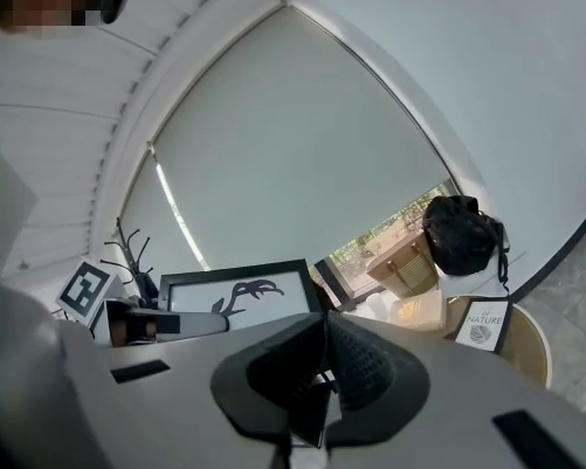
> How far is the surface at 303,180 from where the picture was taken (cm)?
103.6
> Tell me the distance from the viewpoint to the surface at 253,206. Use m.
1.198
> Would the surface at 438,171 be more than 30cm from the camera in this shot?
yes
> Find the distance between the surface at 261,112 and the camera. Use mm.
1062
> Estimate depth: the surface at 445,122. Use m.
0.544
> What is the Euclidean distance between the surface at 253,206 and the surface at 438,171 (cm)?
115.8
